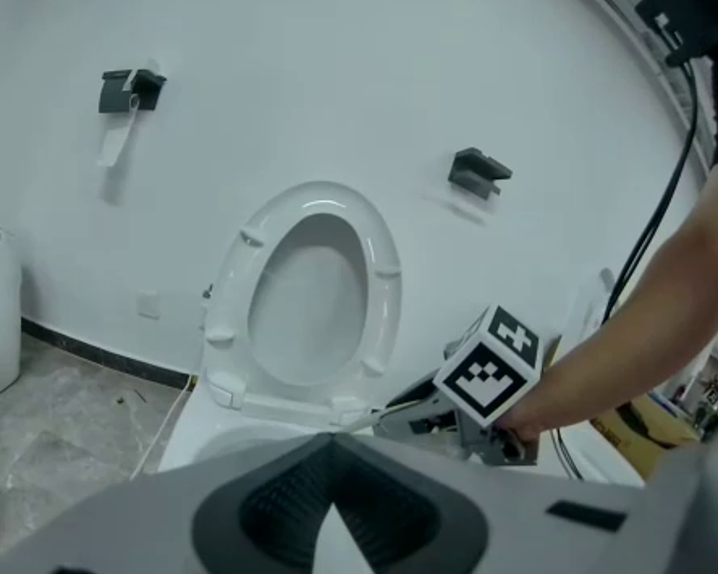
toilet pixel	(223, 417)
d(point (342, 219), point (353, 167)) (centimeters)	37.1
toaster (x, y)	Can't see any toaster
